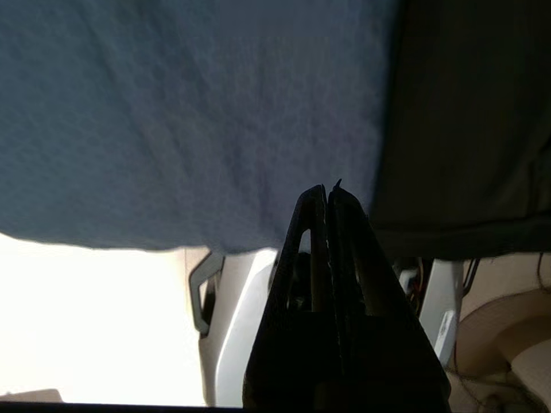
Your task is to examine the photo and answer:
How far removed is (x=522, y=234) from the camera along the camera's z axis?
0.243m

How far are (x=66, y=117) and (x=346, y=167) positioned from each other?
0.451 feet

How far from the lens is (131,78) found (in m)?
0.153

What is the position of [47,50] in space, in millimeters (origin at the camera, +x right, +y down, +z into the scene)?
(-91, -62, 153)

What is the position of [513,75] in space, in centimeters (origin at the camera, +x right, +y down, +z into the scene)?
(11.6, -6.4, 17.5)

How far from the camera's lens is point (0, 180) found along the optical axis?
0.642ft

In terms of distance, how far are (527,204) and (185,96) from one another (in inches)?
8.28

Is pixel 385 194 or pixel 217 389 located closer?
pixel 385 194

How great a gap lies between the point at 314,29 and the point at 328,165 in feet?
0.227

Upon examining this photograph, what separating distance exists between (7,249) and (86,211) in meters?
0.737

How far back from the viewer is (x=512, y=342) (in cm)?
111.7

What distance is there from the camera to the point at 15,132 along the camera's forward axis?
17.6cm

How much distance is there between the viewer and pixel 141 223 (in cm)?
21.5

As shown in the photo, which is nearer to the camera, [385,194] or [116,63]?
[116,63]

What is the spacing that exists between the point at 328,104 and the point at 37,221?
17.9cm

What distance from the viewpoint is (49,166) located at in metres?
0.186

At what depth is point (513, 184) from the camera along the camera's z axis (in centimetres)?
20.9

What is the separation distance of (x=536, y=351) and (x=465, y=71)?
1.241 meters

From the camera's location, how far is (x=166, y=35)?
0.149 metres

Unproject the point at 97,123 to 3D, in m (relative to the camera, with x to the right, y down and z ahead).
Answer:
(-0.079, -0.037, 0.169)

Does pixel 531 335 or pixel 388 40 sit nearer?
pixel 388 40

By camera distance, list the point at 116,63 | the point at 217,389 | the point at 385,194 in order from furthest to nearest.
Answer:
the point at 217,389, the point at 385,194, the point at 116,63

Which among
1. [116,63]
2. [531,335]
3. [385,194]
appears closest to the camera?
[116,63]
